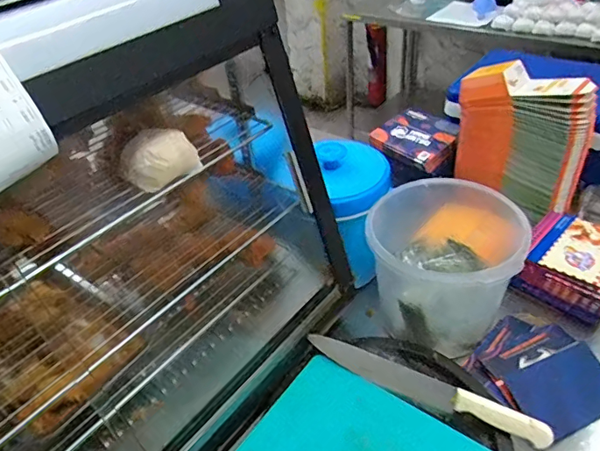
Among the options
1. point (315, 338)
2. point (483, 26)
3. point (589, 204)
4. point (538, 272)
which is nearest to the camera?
point (315, 338)

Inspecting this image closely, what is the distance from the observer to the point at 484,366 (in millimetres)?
799

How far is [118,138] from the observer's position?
0.734 m

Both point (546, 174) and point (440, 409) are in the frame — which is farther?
point (546, 174)

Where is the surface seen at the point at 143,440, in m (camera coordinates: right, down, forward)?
(-0.215, 0.293, 0.672)

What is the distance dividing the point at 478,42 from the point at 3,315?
249.2 centimetres

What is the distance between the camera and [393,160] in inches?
45.48

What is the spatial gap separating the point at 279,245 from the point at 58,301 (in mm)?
381

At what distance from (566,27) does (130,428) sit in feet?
6.369

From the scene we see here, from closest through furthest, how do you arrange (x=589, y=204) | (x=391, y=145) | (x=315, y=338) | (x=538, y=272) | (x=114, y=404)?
(x=114, y=404) → (x=315, y=338) → (x=538, y=272) → (x=589, y=204) → (x=391, y=145)

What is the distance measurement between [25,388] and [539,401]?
0.770 meters

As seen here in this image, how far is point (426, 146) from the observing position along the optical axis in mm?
1116

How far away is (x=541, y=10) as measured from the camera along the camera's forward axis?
1.912 meters

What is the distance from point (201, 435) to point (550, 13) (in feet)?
6.346

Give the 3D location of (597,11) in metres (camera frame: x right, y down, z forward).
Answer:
(1.024, -0.733, 1.688)

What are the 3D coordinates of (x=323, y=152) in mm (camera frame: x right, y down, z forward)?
(44, -135, 907)

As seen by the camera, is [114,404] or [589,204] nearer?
[114,404]

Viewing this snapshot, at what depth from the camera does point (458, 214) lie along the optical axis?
3.581ft

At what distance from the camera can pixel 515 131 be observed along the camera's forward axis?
3.208ft

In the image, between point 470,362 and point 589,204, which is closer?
point 470,362

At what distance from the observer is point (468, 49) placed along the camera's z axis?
2.643 meters

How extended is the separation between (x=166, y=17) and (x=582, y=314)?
0.830 meters

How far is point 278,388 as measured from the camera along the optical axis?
0.768 m
